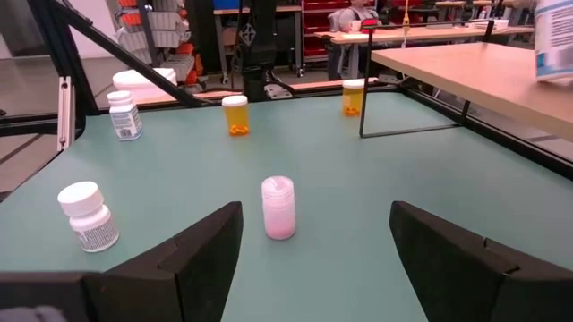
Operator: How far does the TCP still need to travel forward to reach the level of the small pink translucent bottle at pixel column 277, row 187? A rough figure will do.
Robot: 16 centimeters
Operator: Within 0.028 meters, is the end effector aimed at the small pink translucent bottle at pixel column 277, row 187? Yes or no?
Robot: no
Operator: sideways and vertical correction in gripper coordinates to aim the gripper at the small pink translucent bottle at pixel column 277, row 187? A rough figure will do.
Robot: 2 centimeters to the left, 7 centimeters down
